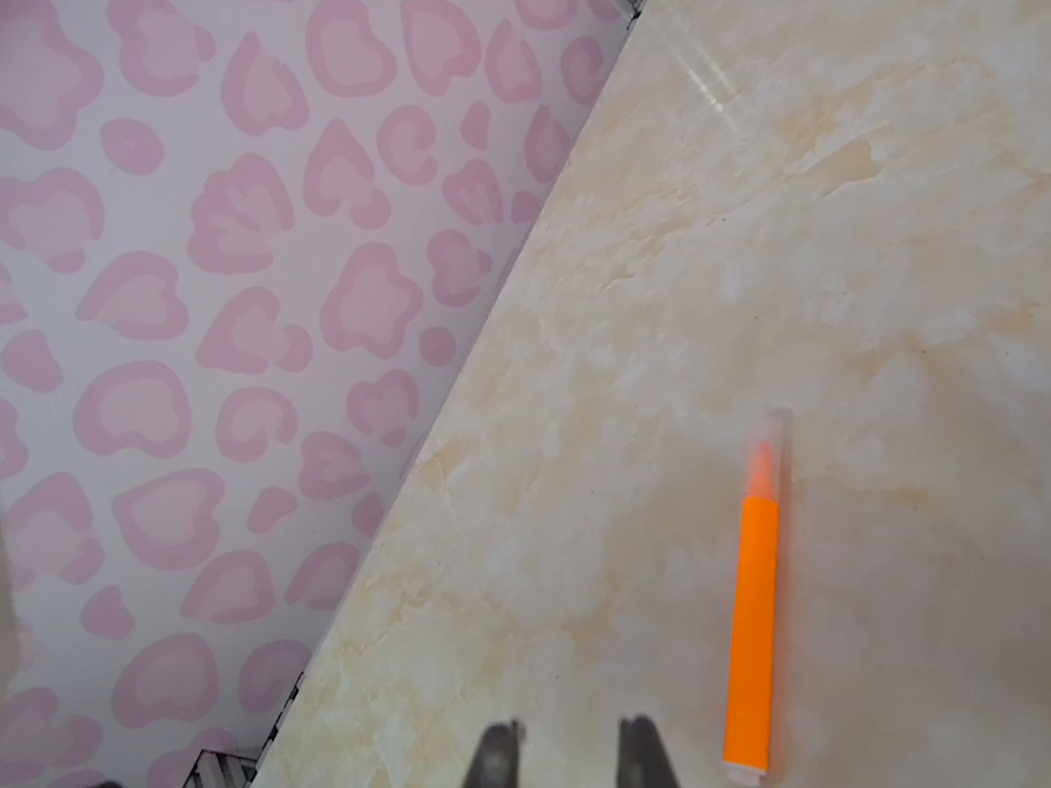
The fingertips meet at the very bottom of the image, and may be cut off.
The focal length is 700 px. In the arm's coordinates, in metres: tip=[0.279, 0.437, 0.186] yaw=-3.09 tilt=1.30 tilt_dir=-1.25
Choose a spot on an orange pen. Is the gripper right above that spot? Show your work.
Orange pen: at (751, 656)
Going straight down, the gripper lands at: (553, 766)
Error right in the image ~ -0.058 m, ignoring height (the point only appears right of the landing spot because of the viewpoint)
Error up in the image ~ 0.071 m
Image right, in the arm's axes = (cos(yaw), sin(yaw)) = (cos(-3.09), sin(-3.09)) = (-0.999, -0.052)
Image up, in the arm's axes = (-sin(yaw), cos(yaw)) = (0.052, -0.999)
Move = error right * image right + error up * image up = -0.058 * (-0.999, -0.052) + 0.071 * (0.052, -0.999) = (0.062, -0.068) m
Target = tip + move = (0.279, 0.437) + (0.062, -0.068) = (0.341, 0.369) m
Length of the move = sqrt(0.062**2 + (-0.068)**2) = 0.092 m
Lined up (within 0.02 m)? 0.092 >= 0.02, so no
